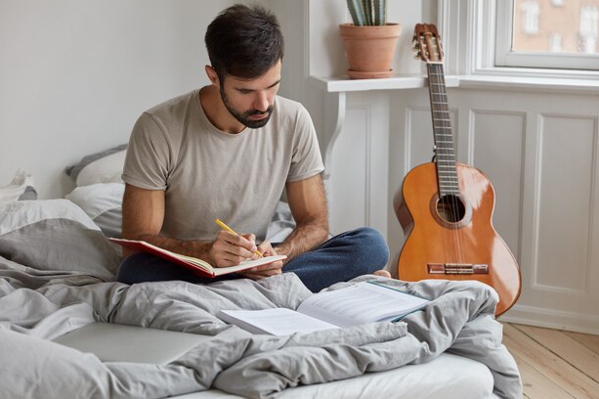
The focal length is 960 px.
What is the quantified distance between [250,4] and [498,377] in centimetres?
192

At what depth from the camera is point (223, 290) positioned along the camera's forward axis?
223 centimetres

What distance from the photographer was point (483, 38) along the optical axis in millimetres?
3401

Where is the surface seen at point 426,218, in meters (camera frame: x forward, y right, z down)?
(2.95, 0.39, 0.06)

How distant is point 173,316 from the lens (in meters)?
2.08

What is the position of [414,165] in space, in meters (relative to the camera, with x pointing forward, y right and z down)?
(3.47, 0.42, -0.12)

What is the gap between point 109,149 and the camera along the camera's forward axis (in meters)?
3.39

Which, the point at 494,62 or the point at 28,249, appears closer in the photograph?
the point at 28,249

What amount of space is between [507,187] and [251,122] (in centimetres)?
122

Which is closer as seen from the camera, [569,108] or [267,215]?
[267,215]

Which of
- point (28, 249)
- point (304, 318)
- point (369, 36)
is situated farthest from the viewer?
point (369, 36)

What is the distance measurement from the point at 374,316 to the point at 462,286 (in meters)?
0.27

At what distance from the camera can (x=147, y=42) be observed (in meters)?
3.45

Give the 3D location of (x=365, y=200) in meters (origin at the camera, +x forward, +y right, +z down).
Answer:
(3.47, 0.24, 0.01)

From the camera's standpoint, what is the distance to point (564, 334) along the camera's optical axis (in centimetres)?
324

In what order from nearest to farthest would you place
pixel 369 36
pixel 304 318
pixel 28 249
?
pixel 304 318, pixel 28 249, pixel 369 36

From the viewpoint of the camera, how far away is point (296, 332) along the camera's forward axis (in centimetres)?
196

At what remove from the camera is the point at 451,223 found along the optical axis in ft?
9.70

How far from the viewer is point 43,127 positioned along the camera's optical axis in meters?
3.21

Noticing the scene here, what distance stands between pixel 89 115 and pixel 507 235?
152 cm

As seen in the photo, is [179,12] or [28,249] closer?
[28,249]

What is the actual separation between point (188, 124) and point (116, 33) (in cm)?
95

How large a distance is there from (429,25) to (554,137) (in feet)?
1.84
